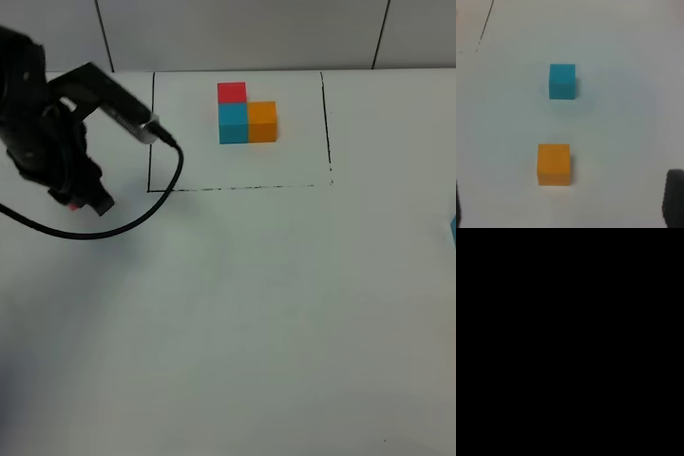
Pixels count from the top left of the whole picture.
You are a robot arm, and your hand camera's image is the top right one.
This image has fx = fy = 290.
Operator: How far should the end effector advance along its axis to be level with the loose cyan-blue cube located at (562, 81)? Report lengths in cm. Format: JSON
Robot: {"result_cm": 27.5}
Operator: Does the loose cyan-blue cube located at (562, 81) lie on the left-hand or right-hand side of the gripper? Format: JSON
Robot: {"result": "right"}
